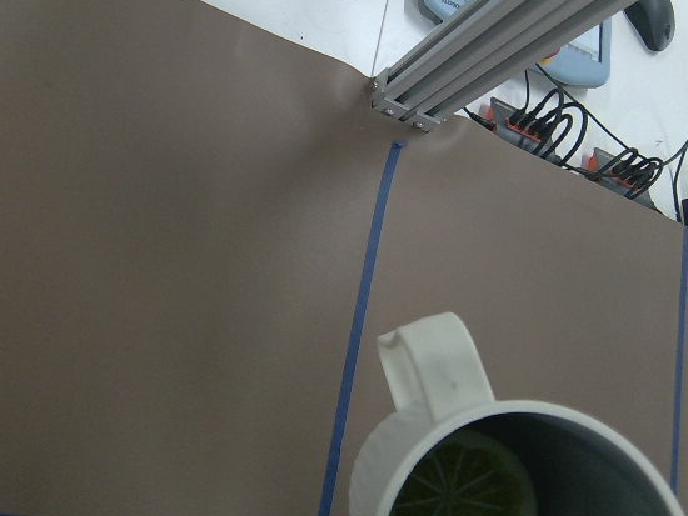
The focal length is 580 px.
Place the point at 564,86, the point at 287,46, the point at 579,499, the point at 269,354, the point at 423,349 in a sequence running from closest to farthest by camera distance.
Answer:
the point at 423,349
the point at 579,499
the point at 269,354
the point at 287,46
the point at 564,86

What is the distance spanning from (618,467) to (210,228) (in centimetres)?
33.4

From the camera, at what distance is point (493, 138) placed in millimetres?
580

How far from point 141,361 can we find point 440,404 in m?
0.295

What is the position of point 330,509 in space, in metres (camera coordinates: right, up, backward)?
(-0.010, -0.192, -0.448)

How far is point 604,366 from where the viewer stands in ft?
1.966

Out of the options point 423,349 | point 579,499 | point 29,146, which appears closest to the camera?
point 423,349

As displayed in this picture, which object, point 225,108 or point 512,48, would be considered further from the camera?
point 225,108

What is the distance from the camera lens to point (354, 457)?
462 millimetres

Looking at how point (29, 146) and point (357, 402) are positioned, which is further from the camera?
point (357, 402)

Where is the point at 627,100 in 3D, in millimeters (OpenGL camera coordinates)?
(411, 229, -848)

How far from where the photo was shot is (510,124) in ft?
2.304

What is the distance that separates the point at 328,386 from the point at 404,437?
29.6 cm

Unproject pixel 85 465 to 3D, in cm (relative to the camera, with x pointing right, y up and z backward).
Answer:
(-16.9, -13.6, -37.9)

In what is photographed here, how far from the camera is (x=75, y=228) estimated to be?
15.70 inches

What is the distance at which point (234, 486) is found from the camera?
0.419m

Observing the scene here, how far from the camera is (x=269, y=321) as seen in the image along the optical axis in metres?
0.450

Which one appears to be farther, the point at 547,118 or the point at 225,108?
the point at 547,118

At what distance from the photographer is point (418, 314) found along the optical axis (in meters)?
0.510

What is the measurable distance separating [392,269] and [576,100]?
1.339ft

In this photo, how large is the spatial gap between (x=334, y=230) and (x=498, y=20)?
20.2 cm

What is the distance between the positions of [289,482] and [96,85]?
1.071 ft

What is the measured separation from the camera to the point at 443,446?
20.6 centimetres
